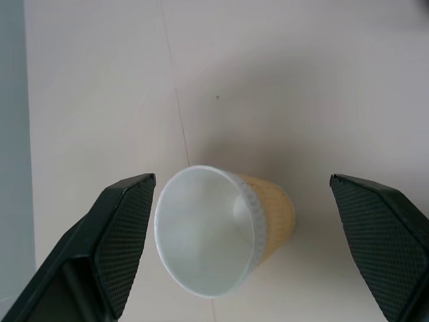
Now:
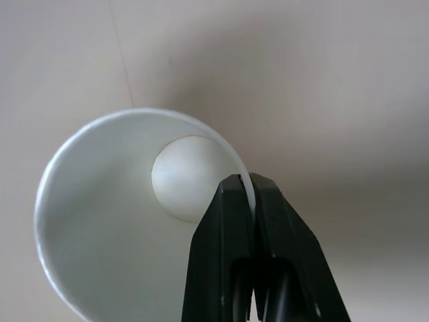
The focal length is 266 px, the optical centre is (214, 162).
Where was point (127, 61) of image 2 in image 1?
[179, 97]
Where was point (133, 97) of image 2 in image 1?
[182, 127]
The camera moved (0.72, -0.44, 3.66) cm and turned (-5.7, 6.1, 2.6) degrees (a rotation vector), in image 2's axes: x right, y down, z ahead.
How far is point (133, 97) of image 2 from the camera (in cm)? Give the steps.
Same point in image 1: (182, 127)
Lens distortion: small
Corrected for the turn = (182, 127) rotated by (5.7, -6.1, -2.6) degrees = (150, 101)
Disparity in x = 150 - 133 = 17 px
Pixels from centre = 150 - 214 = -64 px
Depth = (focal length * move right - pixels from centre * move ahead) / disparity = (266 * 0.72 - (-64) * 3.66) / 17 = (191.52 - (-234.24)) / 17 = 425.76 / 17 = 25.0 cm
